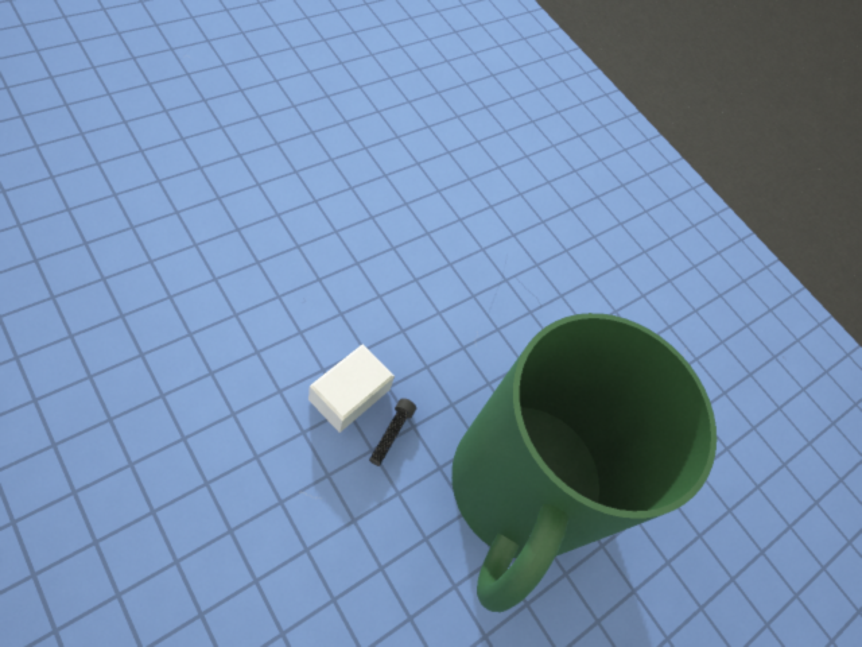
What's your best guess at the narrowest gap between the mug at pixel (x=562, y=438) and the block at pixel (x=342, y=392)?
4 centimetres
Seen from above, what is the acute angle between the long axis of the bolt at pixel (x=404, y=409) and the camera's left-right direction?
63°
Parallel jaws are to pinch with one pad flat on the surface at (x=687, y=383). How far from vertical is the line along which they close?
88°
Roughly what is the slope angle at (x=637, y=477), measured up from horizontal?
89°
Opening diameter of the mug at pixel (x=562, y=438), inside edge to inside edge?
7 centimetres
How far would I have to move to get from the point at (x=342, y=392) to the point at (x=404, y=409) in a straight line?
3 centimetres
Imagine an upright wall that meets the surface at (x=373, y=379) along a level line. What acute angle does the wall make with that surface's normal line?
2°
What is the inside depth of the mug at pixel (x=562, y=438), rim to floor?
9 centimetres
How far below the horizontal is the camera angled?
59°
